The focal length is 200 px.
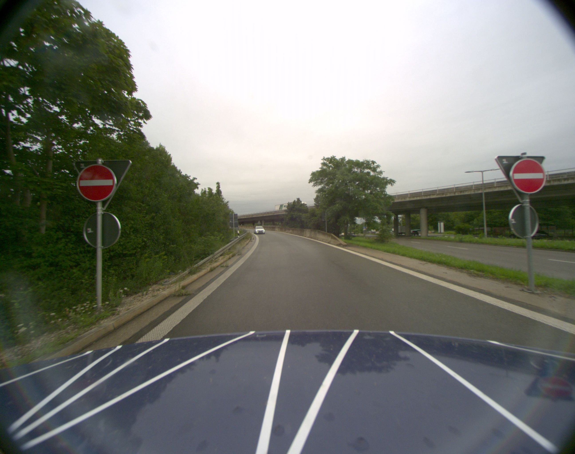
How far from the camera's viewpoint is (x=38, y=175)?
4.83 metres

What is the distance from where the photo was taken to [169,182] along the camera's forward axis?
840 centimetres

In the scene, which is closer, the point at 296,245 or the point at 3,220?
the point at 3,220

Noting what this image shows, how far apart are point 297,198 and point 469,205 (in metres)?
33.9

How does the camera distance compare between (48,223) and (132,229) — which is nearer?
(48,223)

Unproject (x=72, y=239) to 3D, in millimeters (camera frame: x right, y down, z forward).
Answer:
(-5501, 275, 5141)

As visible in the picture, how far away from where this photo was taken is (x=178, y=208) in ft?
30.0

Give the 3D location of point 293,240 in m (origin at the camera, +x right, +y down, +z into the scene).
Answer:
(0.48, 1.25, 21.69)

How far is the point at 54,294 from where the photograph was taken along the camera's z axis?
3830 millimetres

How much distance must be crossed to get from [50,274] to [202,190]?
1255cm

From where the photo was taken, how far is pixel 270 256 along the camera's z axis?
11795mm

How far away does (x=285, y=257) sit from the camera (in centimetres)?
1107

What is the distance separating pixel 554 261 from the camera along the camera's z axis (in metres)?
10.2

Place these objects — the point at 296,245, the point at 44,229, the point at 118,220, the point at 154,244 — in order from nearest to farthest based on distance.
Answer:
the point at 44,229, the point at 118,220, the point at 154,244, the point at 296,245

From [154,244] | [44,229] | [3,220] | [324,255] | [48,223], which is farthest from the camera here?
[324,255]

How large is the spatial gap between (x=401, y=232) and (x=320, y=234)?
59872 millimetres

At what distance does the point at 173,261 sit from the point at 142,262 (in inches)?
64.9

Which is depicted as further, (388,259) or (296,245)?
(296,245)

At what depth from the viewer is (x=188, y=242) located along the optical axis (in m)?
11.3

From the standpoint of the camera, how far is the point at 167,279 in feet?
19.8

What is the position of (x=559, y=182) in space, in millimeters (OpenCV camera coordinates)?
(33076, -5764, 24666)

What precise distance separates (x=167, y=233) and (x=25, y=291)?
450 centimetres

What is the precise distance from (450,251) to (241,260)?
16.0 meters
